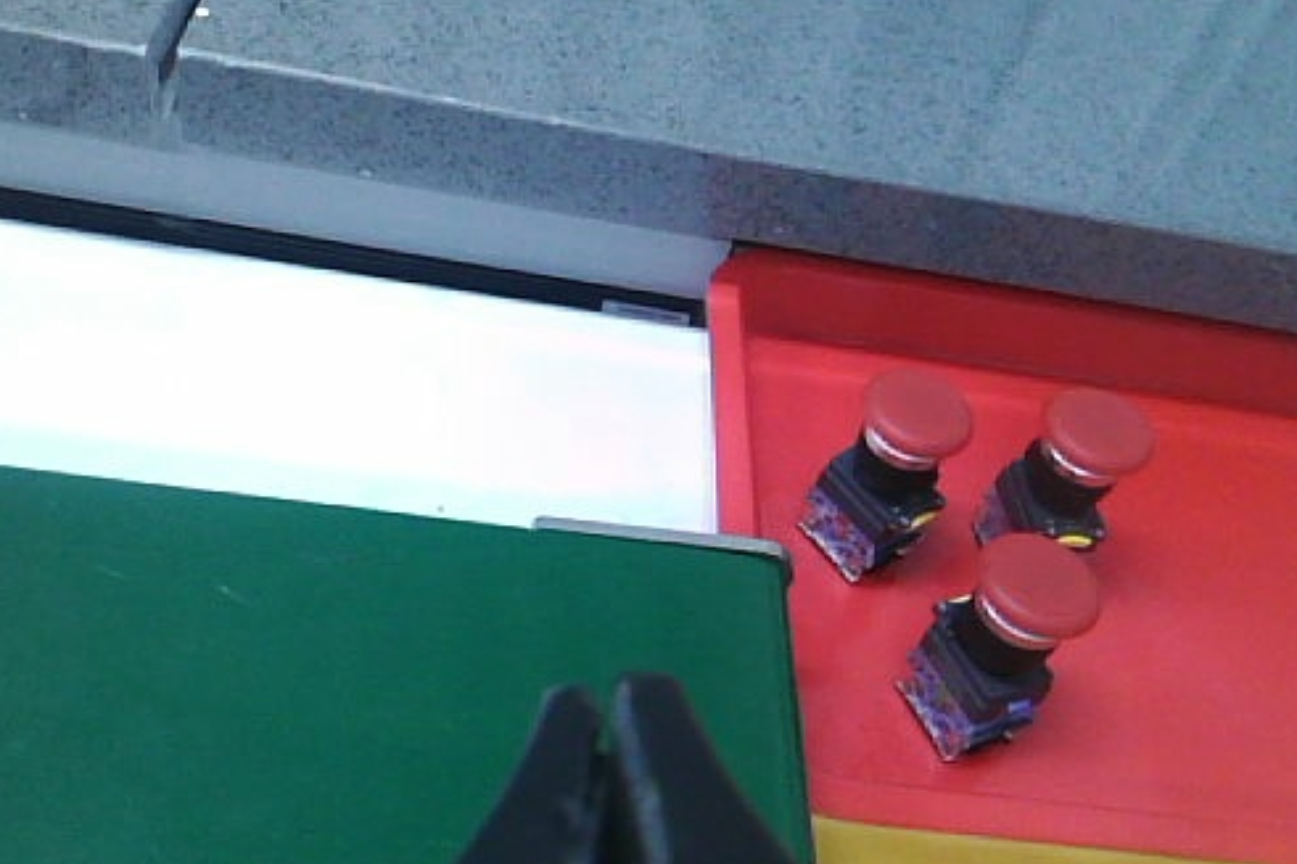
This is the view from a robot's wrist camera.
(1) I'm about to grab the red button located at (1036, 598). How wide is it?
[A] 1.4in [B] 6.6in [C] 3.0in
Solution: [A] 1.4in
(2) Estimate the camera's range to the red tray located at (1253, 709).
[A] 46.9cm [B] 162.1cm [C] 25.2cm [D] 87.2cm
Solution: [A] 46.9cm
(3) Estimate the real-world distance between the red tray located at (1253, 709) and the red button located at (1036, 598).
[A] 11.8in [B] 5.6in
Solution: [B] 5.6in
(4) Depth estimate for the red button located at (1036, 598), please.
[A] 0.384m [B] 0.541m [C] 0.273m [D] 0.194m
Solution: [A] 0.384m
